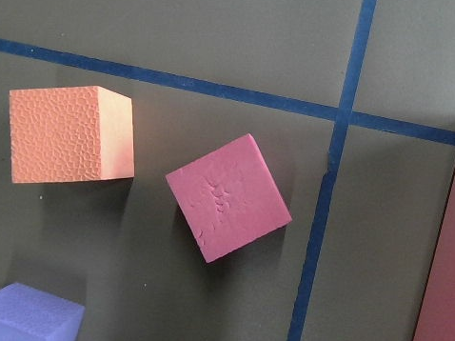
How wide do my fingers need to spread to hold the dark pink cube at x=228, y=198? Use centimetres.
I'd say 6.0 centimetres.

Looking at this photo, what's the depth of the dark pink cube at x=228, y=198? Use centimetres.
27.4 centimetres or so.

